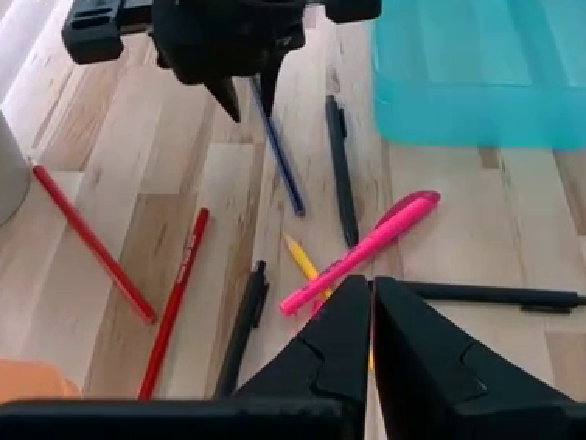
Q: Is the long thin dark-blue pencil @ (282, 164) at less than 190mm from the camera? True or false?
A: False
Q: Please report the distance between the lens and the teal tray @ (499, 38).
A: 44.9cm
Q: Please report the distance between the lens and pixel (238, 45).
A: 27.2cm
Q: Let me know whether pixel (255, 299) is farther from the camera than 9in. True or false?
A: True
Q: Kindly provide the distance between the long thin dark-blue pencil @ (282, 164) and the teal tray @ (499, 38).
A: 24.7cm
